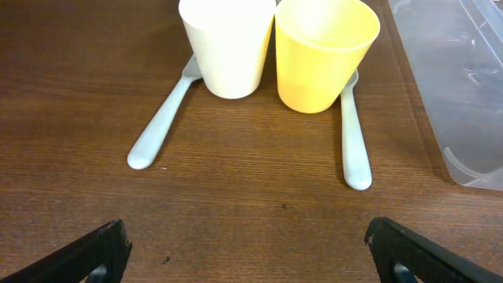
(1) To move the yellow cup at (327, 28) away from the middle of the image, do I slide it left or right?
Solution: right
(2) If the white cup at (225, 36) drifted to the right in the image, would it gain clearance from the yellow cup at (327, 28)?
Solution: no
